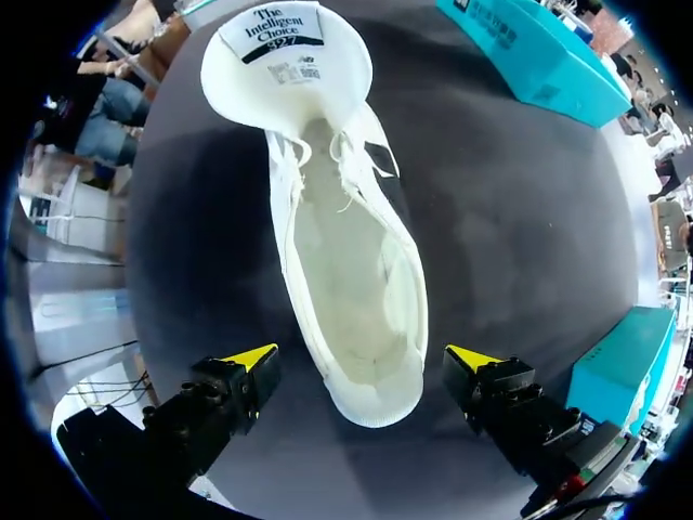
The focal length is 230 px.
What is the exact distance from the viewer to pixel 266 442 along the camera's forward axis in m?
0.206

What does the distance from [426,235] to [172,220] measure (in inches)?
11.88

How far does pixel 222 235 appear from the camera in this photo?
8.28 inches

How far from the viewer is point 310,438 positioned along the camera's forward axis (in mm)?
206

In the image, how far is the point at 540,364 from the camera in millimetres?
208

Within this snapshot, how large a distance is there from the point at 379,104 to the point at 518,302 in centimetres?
27.6

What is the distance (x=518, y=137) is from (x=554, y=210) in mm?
109

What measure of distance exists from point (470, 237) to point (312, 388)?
22.3cm

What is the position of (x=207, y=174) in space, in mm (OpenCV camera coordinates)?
(-186, -110, 212)

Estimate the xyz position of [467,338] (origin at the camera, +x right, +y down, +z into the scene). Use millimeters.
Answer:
(109, 74, 209)

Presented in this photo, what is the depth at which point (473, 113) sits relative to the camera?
0.708 feet

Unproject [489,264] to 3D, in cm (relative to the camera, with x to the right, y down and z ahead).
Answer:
(13.3, -0.2, 21.1)

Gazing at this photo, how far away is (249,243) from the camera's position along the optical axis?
210 millimetres

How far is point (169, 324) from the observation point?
0.207 metres

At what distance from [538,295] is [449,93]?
276mm

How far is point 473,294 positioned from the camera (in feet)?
0.690

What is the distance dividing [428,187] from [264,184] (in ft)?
0.551

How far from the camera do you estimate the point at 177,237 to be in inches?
8.26
